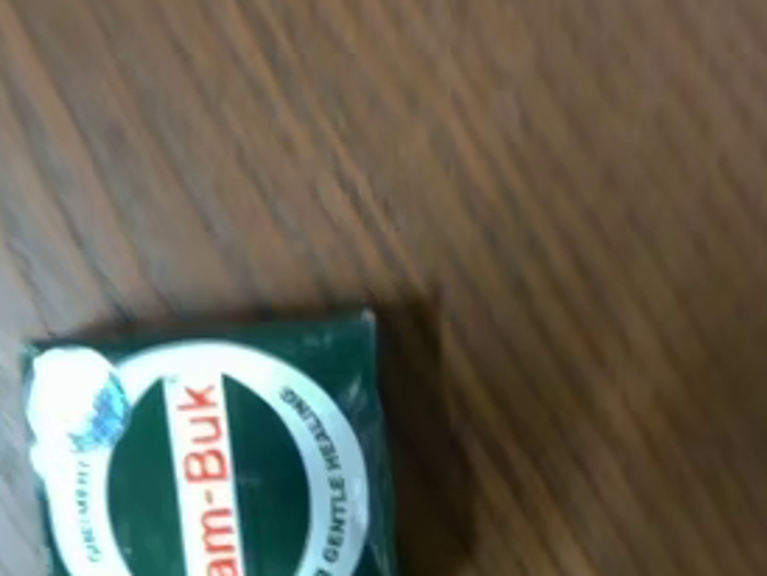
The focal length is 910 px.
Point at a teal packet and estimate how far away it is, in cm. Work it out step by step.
Pixel: (205, 437)
Opposite edges: (45, 521), (391, 487)
Span in pixels = √((391 − 45)² + (521 − 487)²) = 348 px
Actual span ≈ 6.0 cm
Distance = focal length × actual span / span in pixels = 910 × 6.0 / 348 = 15.7 cm
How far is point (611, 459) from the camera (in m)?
0.18
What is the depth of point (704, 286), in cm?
17.6
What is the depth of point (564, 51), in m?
0.17
